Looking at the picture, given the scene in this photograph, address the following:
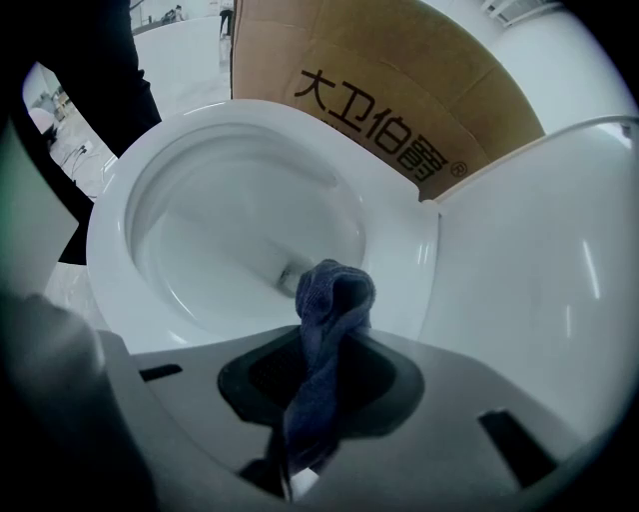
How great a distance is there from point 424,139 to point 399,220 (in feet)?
0.655

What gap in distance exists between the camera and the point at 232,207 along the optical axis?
25.9 centimetres

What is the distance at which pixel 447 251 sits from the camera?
163 millimetres

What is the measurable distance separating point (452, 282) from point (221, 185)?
391mm

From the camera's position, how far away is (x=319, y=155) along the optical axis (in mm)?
190

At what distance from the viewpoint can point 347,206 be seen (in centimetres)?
27.2

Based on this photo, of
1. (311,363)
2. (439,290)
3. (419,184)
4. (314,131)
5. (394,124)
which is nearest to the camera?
(311,363)

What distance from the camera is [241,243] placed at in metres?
0.281

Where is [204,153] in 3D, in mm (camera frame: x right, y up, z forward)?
(-200, 166, 186)

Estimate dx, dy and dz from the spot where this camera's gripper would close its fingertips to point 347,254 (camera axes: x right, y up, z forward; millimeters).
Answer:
(55, 50, 188)

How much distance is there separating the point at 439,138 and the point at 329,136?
21.0 cm

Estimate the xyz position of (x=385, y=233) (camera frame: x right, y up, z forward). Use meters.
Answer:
(0.079, 0.025, 0.182)

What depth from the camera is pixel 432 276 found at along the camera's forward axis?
0.556ft

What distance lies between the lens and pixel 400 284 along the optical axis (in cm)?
17.1

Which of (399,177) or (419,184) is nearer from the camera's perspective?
(399,177)

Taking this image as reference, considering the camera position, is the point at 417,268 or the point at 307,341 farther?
the point at 417,268

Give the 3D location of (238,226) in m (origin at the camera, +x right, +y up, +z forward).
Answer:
(-0.170, 0.053, 0.274)

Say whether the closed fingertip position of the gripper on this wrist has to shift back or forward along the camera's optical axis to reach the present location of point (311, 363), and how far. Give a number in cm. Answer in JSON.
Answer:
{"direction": "back", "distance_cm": 1.9}

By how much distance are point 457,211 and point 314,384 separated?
258 millimetres

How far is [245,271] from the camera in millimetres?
278

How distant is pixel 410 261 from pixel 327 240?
16.3 cm

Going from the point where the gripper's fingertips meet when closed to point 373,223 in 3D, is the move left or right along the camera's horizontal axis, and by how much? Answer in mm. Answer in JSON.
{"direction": "right", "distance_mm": 71}

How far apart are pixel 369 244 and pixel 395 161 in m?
0.241

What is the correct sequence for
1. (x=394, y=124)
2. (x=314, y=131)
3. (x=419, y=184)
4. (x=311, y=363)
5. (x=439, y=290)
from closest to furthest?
1. (x=311, y=363)
2. (x=439, y=290)
3. (x=314, y=131)
4. (x=394, y=124)
5. (x=419, y=184)

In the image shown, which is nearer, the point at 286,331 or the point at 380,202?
the point at 286,331

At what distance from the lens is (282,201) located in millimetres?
282

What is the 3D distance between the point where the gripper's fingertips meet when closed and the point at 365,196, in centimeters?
16.7
